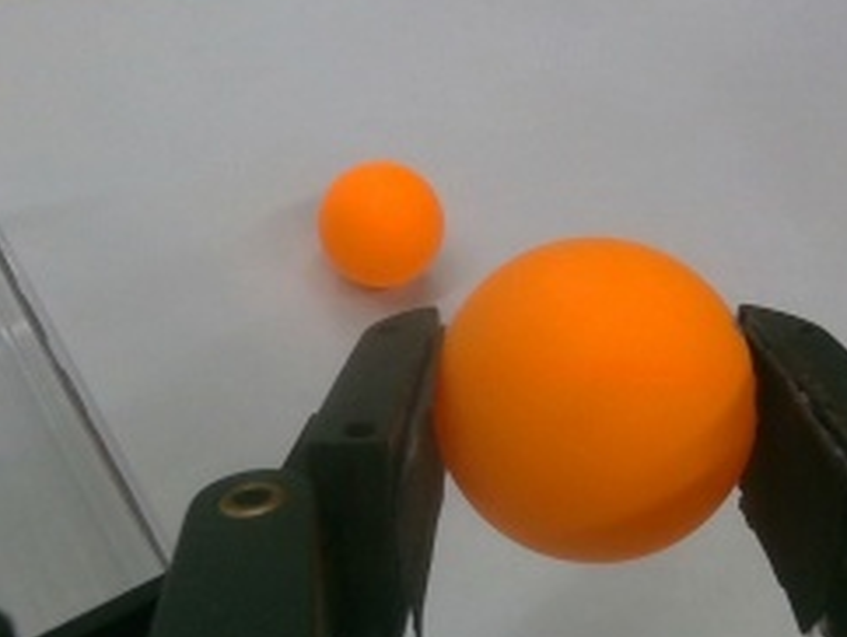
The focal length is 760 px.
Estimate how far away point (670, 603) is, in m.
0.211
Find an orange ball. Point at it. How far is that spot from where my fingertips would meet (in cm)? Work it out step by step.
Where the fingertips would meet: pixel (584, 365), depth ≈ 11.2 cm
Orange ball: pixel (593, 411), depth ≈ 7.1 cm
Ahead = object depth − fingertip depth = 7.1 − 11.2 = -4.1 cm
Right of the fingertips ≈ -0.3 cm
Down from the fingertips ≈ 0.2 cm
Total distance = √(ahead² + right² + down²) = √((-4.1)² + (-0.3)² + 0.2²) = 4.1 cm
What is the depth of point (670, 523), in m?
0.074
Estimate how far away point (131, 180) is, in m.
0.254
